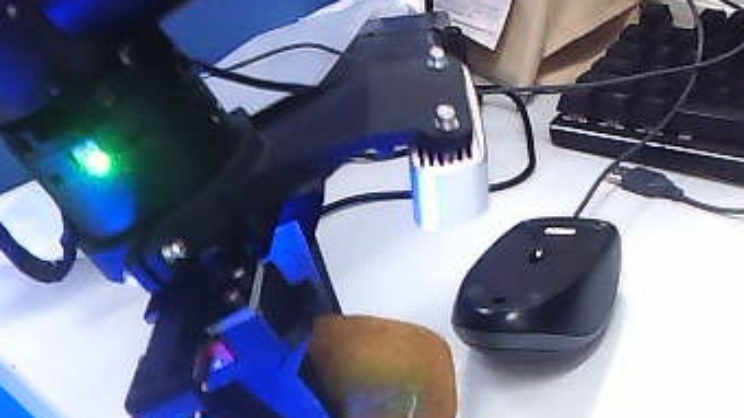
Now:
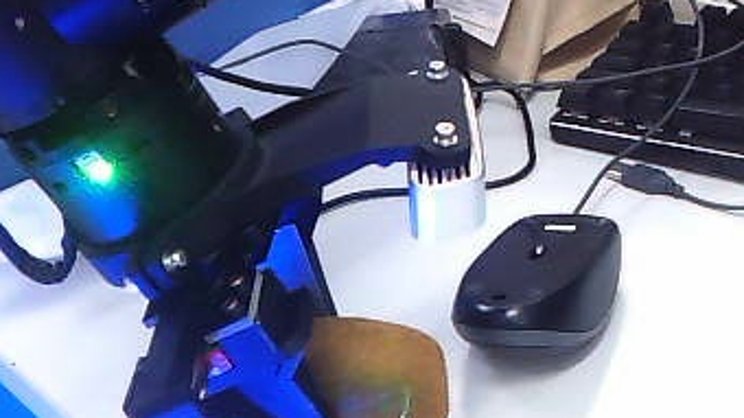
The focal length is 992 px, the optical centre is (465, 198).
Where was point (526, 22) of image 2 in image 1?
[526, 26]
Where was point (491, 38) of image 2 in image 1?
[491, 41]
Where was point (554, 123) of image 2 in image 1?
[554, 127]
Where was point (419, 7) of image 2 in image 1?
[419, 10]
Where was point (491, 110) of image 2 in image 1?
[491, 113]
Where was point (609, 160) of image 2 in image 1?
[609, 164]
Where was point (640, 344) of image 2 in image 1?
[640, 347]
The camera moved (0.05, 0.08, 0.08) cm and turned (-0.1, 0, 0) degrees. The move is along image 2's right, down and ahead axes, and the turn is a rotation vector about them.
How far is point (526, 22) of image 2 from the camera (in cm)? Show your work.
Match in image 1: (526, 26)
Lens distortion: small
Without the rotation = (526, 26) rotated by (0.1, 0, 0) degrees = (526, 24)
Disparity in y = 24 - 22 = 2 px, too small to triangulate
Depth: about 61.5 cm
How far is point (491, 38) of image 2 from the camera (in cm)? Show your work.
Match in image 1: (491, 41)
Lens distortion: small
Without the rotation = (491, 41) rotated by (0.1, 0, 0) degrees = (491, 39)
Disparity in y = 39 - 38 = 1 px, too small to triangulate
Depth: about 62.6 cm
